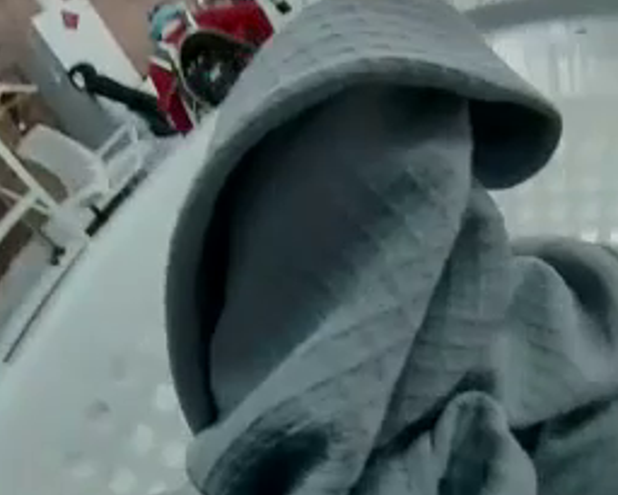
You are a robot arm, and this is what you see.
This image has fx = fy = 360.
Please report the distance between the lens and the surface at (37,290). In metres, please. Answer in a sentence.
The surface at (37,290) appears at a camera distance of 2.180 metres.
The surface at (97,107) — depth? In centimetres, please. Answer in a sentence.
Along the camera's viewing axis, the surface at (97,107) is 247.1 centimetres out.
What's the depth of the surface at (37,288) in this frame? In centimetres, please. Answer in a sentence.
Seen from the camera, the surface at (37,288) lies at a depth of 220.0 centimetres.
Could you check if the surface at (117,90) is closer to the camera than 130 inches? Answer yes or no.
Yes.
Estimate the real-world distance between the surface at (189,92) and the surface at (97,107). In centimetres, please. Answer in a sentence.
The distance separating the surface at (189,92) and the surface at (97,107) is roughly 167.5 centimetres.
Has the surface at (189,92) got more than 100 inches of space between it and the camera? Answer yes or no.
No.
